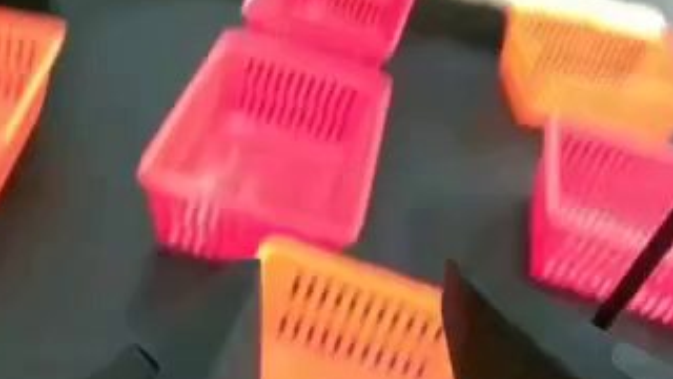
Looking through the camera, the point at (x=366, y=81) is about 17.5 inches away.
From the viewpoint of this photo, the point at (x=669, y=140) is 23.0 inches away.
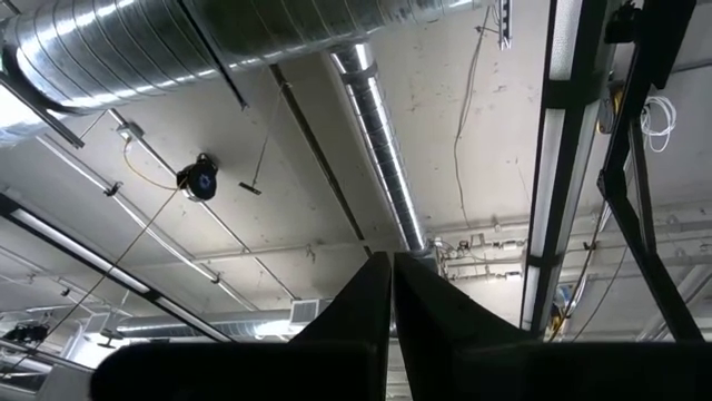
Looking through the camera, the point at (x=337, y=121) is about 88.3 inches away.
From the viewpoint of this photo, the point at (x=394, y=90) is 81.2 inches away.
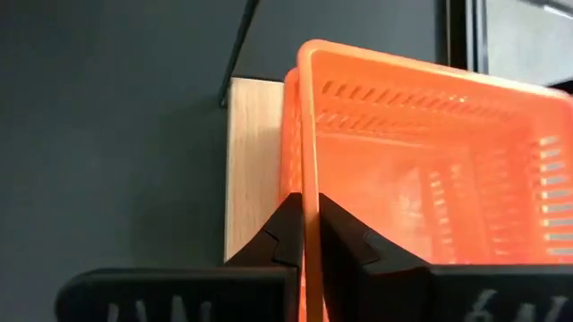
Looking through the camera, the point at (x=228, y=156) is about 6.7 inches away.
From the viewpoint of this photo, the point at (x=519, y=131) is 6.8 inches away.
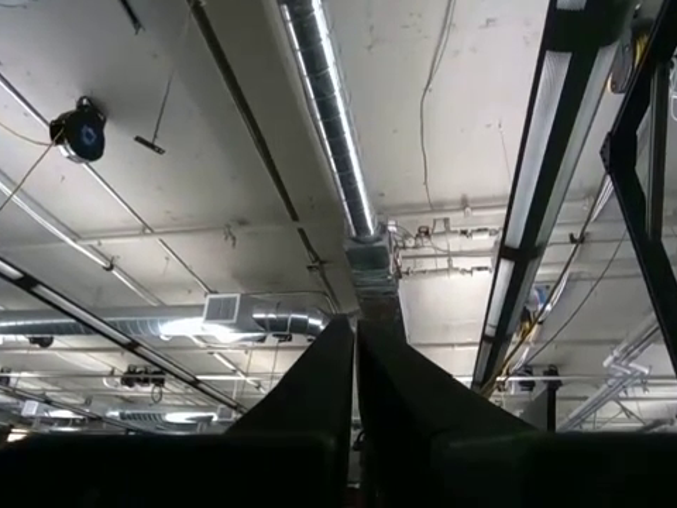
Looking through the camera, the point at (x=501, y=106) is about 89.3 inches away.
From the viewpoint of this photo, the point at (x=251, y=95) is 88.4 inches away.
